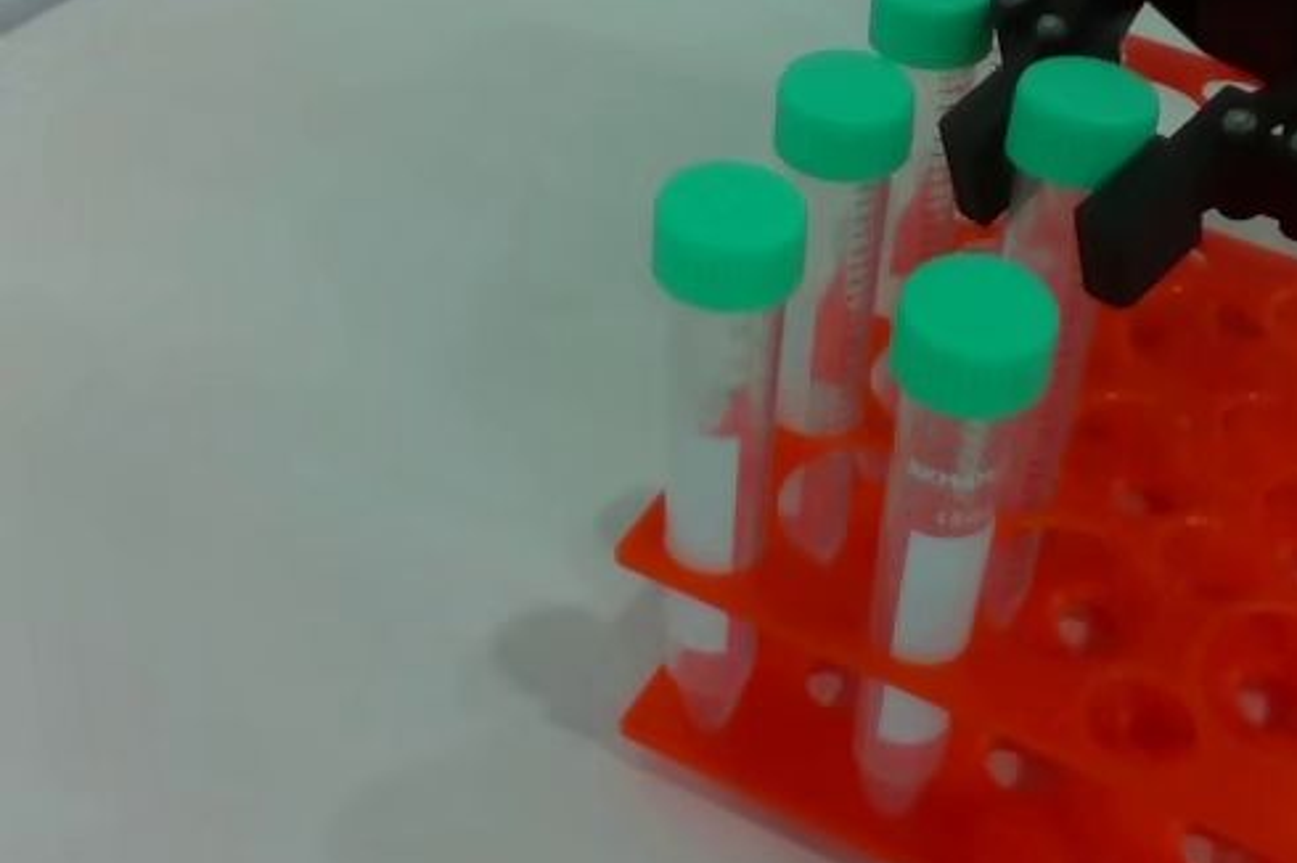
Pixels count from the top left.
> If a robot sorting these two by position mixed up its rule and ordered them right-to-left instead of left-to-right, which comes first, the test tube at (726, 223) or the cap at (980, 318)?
the cap
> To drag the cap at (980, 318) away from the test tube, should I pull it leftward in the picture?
no
